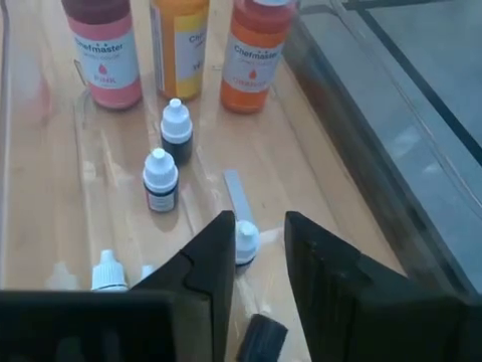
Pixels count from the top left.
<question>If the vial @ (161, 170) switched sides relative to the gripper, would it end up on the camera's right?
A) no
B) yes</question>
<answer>B</answer>
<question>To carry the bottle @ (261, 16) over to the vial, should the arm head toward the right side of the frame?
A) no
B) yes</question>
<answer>A</answer>
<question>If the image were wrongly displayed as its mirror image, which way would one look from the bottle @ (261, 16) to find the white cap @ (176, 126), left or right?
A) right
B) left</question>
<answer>A</answer>
